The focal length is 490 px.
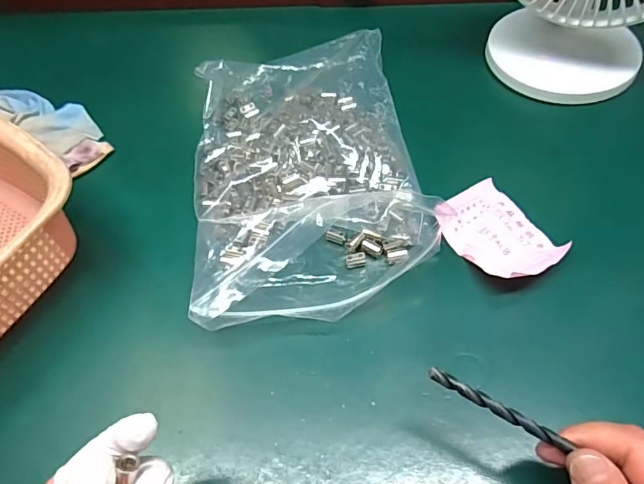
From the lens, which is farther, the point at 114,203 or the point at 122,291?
the point at 114,203

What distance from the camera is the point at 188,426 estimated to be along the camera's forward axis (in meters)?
0.30

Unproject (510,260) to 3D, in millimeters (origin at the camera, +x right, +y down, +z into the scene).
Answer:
(132, 13, 345)

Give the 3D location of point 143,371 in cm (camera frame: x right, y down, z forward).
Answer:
(-11.9, 8.6, 32.7)

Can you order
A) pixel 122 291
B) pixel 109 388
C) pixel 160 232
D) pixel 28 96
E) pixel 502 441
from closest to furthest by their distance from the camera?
pixel 502 441 < pixel 109 388 < pixel 122 291 < pixel 160 232 < pixel 28 96

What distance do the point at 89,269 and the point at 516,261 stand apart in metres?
0.31

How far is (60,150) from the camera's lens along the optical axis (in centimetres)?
43.5

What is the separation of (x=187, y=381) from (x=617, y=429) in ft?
0.80

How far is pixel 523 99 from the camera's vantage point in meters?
0.47

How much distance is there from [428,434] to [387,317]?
0.08 meters

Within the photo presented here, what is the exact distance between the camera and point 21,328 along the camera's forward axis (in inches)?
13.45

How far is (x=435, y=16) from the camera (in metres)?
0.51

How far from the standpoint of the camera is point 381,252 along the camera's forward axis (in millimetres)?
365

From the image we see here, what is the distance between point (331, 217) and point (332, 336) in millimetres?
94

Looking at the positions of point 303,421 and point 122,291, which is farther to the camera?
point 122,291

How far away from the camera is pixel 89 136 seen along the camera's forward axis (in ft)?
1.49

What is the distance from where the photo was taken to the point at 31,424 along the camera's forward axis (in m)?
0.31

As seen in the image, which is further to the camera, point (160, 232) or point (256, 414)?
point (160, 232)

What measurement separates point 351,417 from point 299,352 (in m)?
0.05

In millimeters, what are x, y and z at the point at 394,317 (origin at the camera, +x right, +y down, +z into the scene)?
(50, 52, 339)

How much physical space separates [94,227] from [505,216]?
1.068 feet

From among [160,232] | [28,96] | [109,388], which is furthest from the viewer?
[28,96]

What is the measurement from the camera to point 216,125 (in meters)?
0.45
